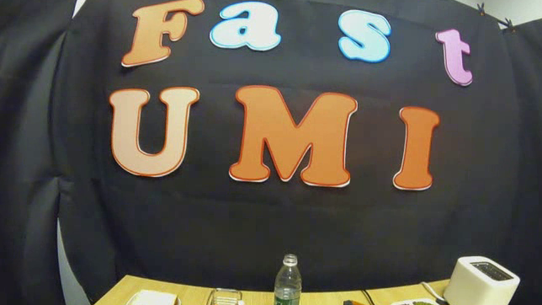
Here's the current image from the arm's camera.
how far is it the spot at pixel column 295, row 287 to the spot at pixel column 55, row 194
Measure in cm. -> 85.7
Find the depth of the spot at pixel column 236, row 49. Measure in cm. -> 78.1
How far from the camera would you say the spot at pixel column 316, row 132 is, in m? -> 0.790
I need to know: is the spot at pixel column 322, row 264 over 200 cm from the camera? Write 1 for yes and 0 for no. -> 0
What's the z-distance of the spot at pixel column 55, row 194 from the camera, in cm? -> 70.8
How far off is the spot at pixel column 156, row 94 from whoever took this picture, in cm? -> 79.5
